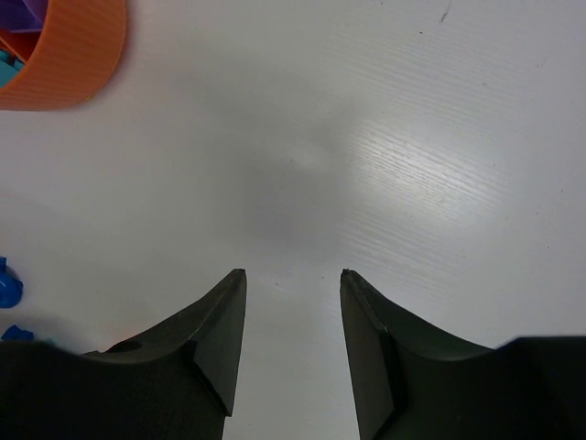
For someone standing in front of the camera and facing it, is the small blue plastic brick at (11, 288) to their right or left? Right.
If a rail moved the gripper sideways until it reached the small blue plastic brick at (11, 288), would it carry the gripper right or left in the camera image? Left.
